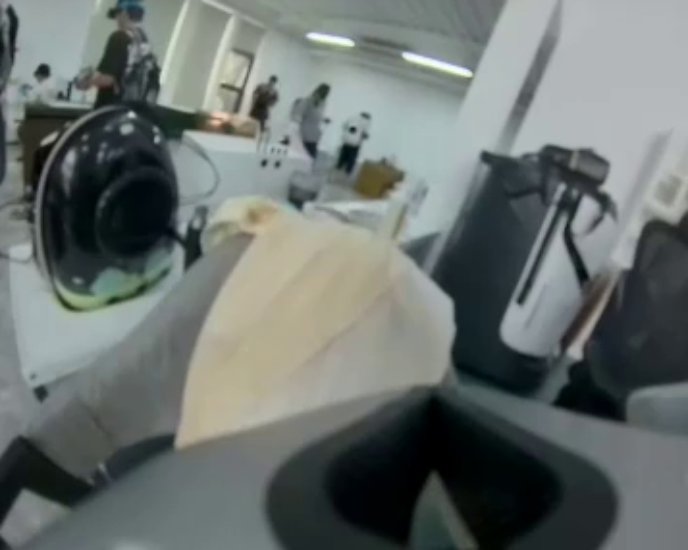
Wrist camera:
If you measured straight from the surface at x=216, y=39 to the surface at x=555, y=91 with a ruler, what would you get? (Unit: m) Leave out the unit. 5.67
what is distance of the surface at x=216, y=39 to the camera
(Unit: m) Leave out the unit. 4.38
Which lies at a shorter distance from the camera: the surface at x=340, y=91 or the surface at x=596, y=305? surface at x=596, y=305
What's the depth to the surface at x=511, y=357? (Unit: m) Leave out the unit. 1.20
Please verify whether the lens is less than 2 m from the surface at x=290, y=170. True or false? false
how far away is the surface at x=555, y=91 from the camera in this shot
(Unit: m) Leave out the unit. 1.70
